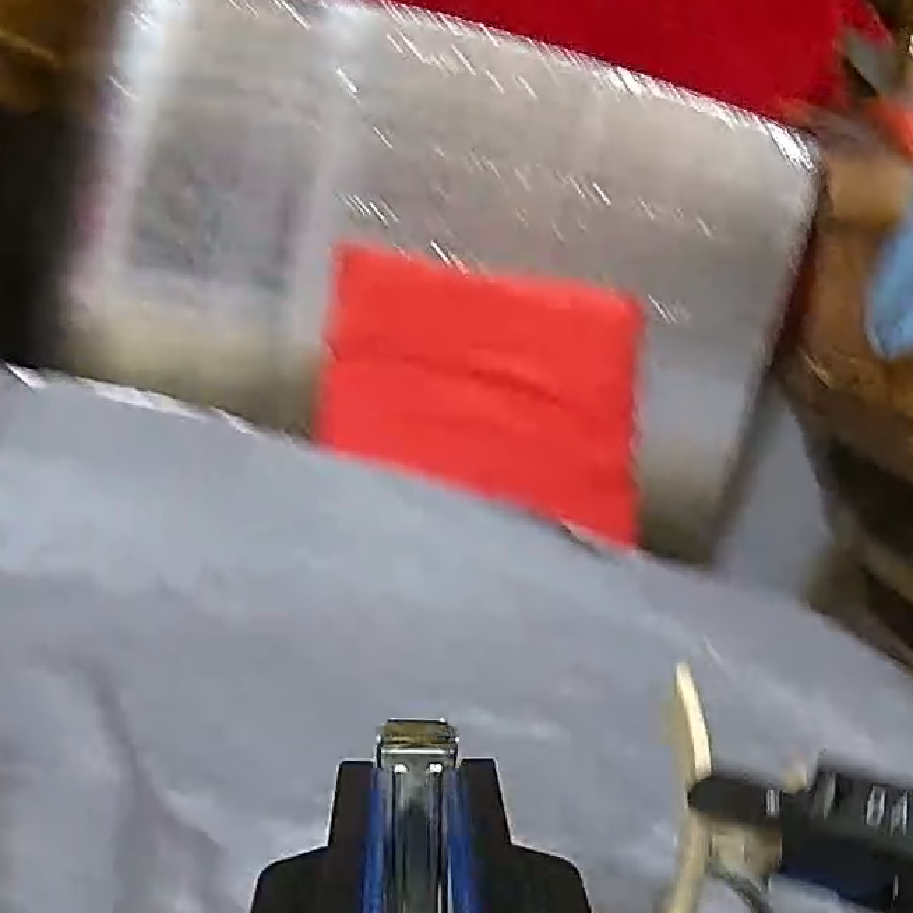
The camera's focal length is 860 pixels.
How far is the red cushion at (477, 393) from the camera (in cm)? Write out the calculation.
Actual span: about 39.5 cm
Opposite edges: (324, 367), (637, 421)
Apparent span = sqrt((637 - 324)^2 + (421 - 367)^2) = 318 px
Depth = focal length * actual span / apparent span = 860 * 39.5 / 318 = 106.8 cm
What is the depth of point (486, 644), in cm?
65.5
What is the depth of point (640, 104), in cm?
98.2
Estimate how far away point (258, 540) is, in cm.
70.1
